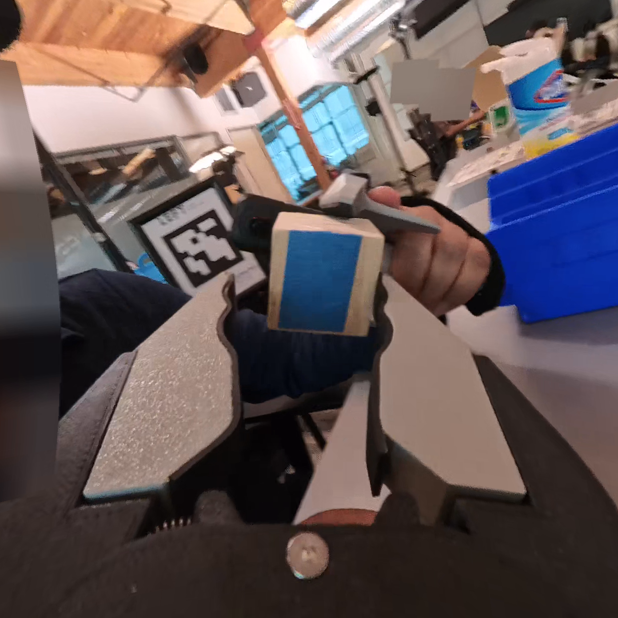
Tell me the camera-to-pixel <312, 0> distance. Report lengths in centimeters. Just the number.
393.0
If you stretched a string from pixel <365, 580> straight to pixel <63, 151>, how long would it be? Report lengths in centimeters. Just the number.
459.0
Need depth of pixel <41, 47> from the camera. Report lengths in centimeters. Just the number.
355.3
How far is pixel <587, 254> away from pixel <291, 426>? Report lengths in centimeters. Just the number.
48.3
